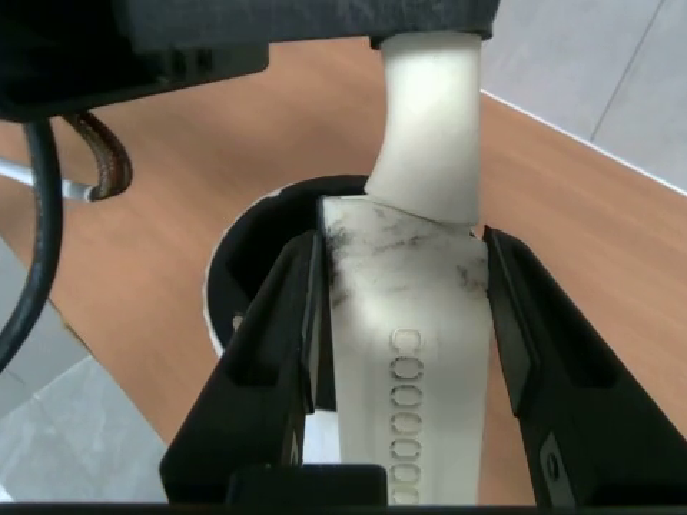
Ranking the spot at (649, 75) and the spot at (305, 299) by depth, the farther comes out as the spot at (649, 75).
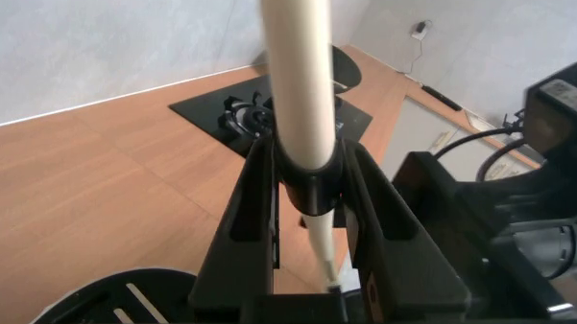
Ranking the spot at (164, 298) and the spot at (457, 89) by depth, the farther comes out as the spot at (457, 89).
